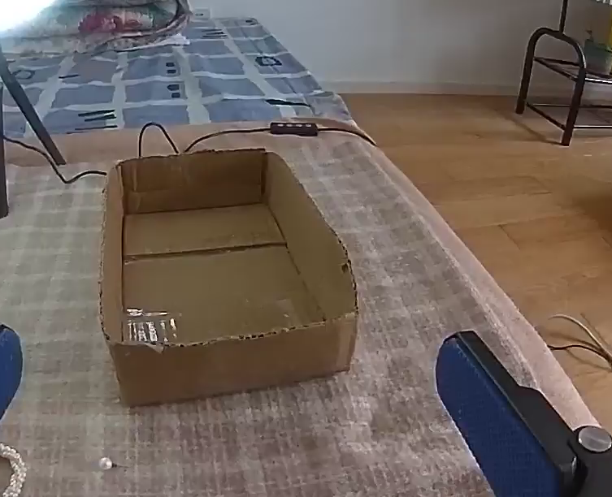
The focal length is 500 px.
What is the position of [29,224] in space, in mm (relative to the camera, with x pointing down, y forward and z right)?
(-19, 473, -290)

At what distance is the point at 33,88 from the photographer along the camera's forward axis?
0.88 meters

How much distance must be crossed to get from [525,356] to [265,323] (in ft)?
0.71

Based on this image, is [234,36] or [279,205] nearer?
[279,205]

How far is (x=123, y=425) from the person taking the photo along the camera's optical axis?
30.4cm

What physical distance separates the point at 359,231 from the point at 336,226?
2.4 cm

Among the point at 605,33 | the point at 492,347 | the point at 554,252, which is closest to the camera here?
the point at 492,347

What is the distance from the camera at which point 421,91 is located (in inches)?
79.19

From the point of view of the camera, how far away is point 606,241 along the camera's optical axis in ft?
3.83

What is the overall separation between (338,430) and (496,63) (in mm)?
2104

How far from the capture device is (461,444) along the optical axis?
1.030 ft

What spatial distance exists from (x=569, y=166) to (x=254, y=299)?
4.891ft

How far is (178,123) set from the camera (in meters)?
0.76

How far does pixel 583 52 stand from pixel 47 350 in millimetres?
1844

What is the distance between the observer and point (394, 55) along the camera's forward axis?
1.89 metres

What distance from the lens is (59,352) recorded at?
1.129 feet

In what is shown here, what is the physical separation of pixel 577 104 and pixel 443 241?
148.8cm

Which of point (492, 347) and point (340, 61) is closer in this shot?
point (492, 347)

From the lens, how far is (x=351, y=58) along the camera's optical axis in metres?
1.84

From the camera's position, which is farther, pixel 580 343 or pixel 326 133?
pixel 580 343

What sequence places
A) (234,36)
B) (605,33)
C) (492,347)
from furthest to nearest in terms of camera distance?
(605,33) → (234,36) → (492,347)

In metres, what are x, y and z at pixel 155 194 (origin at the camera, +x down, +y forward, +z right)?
(-0.055, 0.501, -0.155)

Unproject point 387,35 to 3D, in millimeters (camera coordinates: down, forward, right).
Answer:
(-818, 1825, 340)
